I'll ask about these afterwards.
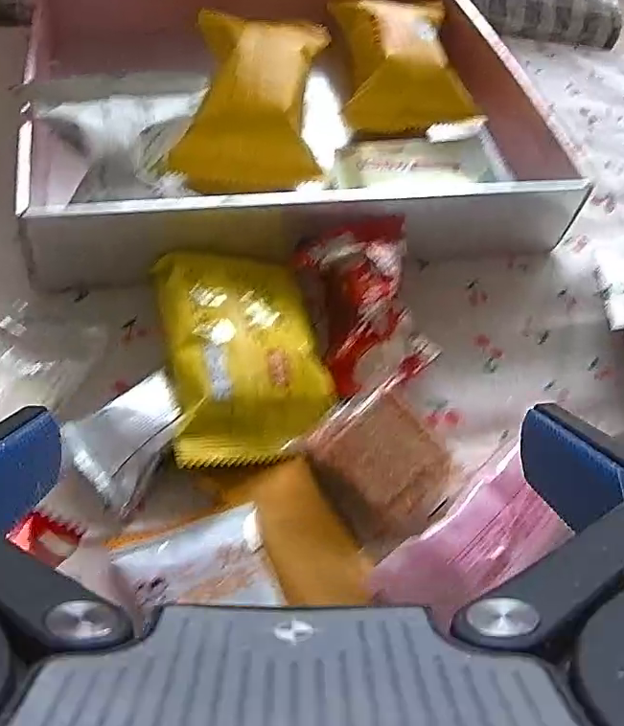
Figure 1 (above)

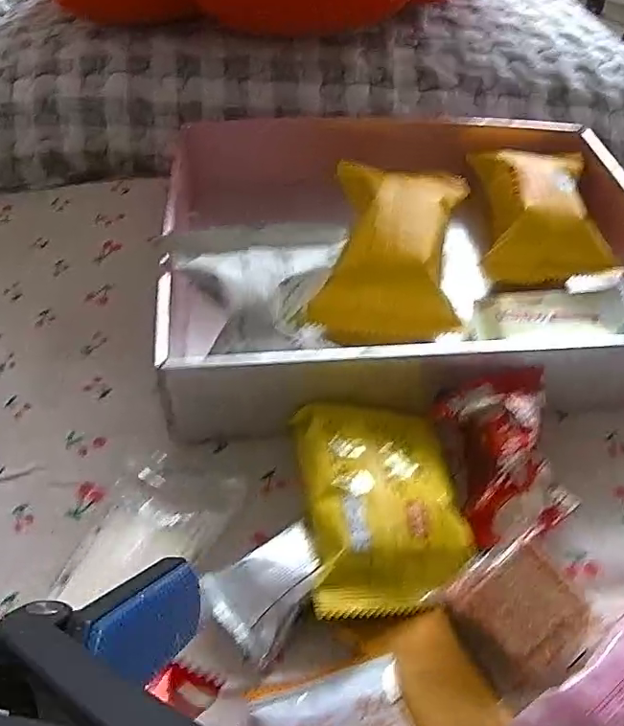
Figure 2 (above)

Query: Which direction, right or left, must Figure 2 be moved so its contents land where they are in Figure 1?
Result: Left.
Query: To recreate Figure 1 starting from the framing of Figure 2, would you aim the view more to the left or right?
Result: Right.
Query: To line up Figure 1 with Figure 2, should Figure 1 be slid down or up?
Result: Down.
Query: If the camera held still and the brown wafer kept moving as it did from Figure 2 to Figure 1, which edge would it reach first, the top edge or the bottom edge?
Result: The top edge.
